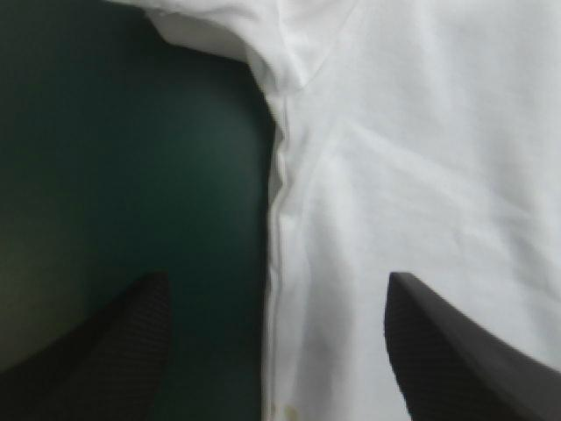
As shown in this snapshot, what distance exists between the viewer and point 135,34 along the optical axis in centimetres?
14.0

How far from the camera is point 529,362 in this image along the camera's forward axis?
0.247 feet

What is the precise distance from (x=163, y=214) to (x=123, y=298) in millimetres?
45

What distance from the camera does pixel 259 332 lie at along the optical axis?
14.5 cm

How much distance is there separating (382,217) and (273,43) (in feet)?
0.233

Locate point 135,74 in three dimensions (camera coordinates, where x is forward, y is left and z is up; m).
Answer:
(0.140, 0.045, 0.037)

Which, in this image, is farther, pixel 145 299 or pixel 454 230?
pixel 454 230

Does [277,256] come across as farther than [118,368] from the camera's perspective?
Yes

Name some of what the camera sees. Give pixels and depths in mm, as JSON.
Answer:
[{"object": "T-shirt", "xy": [420, 158], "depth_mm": 158}]

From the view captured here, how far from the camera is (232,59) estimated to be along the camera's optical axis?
145mm

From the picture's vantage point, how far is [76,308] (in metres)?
0.136

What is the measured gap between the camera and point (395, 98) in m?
0.158

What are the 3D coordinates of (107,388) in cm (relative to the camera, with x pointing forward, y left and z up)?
(8.0, 3.1, -3.7)

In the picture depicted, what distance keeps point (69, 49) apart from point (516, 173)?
16.2 centimetres

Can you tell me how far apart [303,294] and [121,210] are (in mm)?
66

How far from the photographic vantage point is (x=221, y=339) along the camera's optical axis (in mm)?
143

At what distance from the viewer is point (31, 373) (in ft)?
0.232

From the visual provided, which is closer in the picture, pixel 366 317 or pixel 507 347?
pixel 507 347
